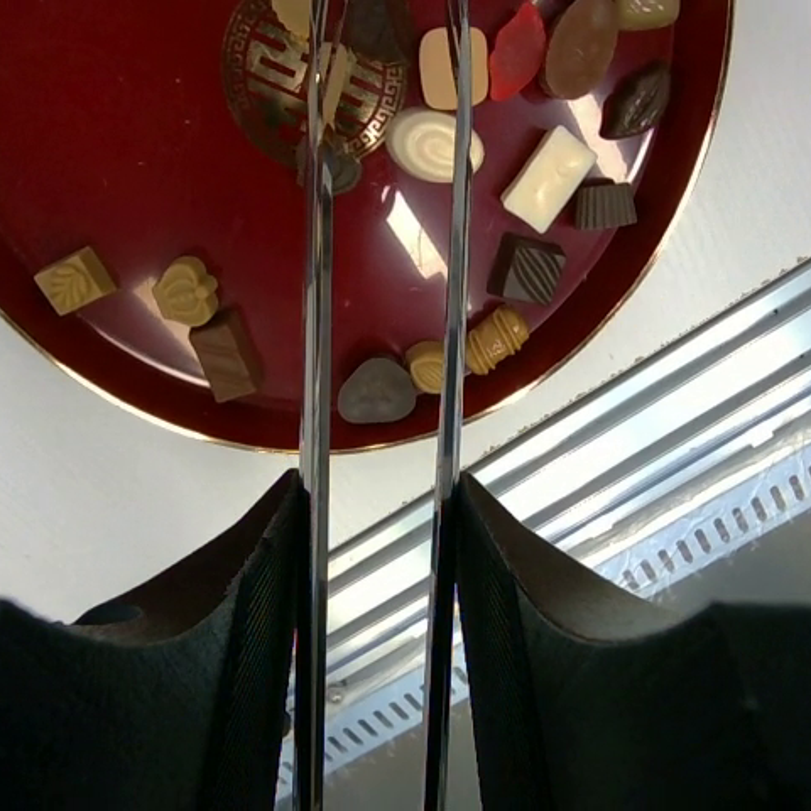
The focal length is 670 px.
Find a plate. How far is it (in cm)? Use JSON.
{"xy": [129, 127], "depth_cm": 25.1}
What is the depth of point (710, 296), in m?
0.304
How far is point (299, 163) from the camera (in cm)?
25.7
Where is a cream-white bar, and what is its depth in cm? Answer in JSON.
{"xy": [561, 161], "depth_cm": 25.5}
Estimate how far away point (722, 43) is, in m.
0.237
